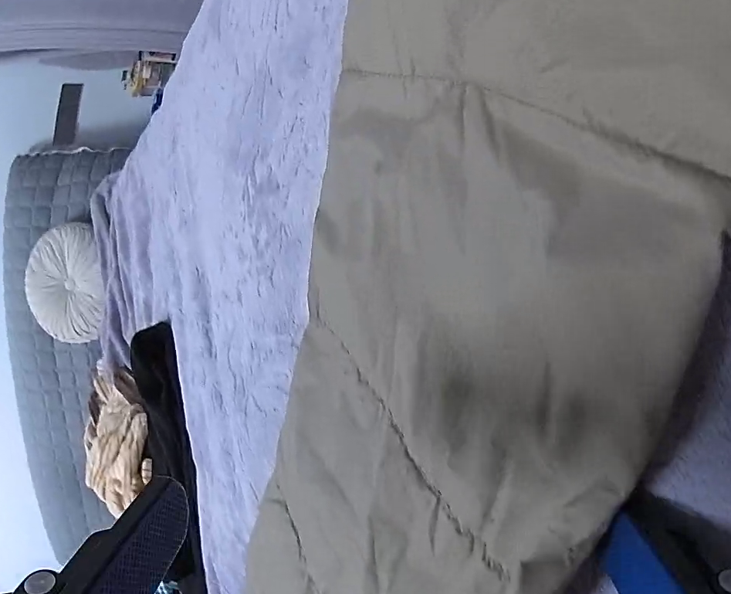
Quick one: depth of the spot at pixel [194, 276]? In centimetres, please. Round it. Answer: 44 centimetres, roughly.
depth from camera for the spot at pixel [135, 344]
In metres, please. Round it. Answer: Close to 0.60 metres.
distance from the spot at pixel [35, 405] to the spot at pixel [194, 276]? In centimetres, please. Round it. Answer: They're about 144 centimetres apart.
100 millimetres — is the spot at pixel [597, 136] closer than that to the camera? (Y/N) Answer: Y
